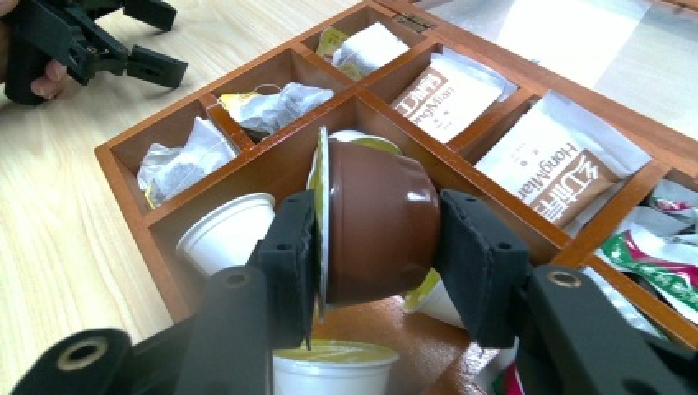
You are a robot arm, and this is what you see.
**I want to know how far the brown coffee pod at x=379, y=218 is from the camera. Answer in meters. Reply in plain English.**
The brown coffee pod at x=379, y=218 lies at roughly 0.089 meters from the camera.

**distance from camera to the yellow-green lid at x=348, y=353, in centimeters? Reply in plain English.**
The estimated depth of the yellow-green lid at x=348, y=353 from the camera is 13.1 centimeters.

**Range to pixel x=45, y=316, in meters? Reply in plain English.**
The depth of pixel x=45, y=316 is 0.197 meters.

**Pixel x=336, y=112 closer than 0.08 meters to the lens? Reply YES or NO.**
NO

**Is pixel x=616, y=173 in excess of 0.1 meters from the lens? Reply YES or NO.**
YES

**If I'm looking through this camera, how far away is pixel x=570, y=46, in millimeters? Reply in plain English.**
In this image, the depth of pixel x=570, y=46 is roughly 262 millimeters.

